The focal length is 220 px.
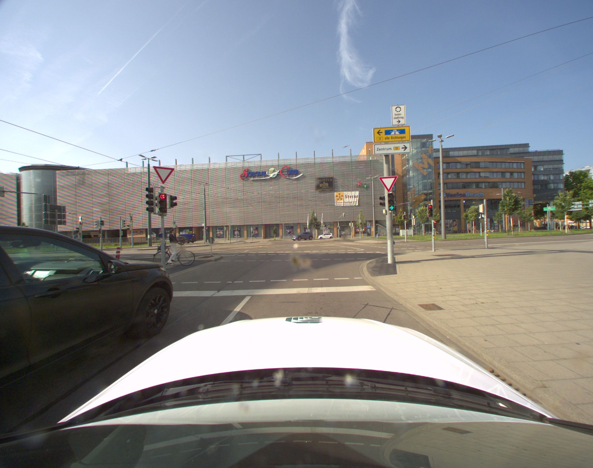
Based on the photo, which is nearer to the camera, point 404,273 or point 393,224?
point 404,273

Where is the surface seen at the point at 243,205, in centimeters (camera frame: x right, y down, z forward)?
(-1686, -796, 6609)

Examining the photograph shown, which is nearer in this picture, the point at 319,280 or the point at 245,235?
the point at 319,280

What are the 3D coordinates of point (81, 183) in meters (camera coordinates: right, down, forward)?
(-69.71, -15.58, 70.68)

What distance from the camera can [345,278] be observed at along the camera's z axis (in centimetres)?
732

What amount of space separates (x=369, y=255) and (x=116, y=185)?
85261 millimetres

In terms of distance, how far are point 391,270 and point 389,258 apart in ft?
13.1

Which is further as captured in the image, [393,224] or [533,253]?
[393,224]

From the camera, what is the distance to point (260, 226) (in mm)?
66590

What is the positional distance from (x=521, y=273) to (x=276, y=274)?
7389mm

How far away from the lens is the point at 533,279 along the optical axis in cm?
559

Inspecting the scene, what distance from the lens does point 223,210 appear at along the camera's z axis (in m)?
66.4

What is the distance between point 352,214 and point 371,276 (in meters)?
58.6

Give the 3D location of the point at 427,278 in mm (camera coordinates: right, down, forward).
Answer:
(3744, 1319, 6522)

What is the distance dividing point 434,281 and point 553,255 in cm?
818

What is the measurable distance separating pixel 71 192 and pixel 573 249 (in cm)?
10809

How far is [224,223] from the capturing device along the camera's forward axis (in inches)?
2616

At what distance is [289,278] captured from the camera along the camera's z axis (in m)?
7.36

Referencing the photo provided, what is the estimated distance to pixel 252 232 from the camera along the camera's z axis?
5733 centimetres

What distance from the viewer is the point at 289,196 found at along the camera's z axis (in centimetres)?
6538

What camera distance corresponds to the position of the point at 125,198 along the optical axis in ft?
225

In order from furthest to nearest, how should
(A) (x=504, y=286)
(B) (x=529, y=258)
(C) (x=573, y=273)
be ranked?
(B) (x=529, y=258) > (C) (x=573, y=273) > (A) (x=504, y=286)

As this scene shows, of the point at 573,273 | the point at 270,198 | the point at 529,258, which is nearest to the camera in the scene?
the point at 573,273
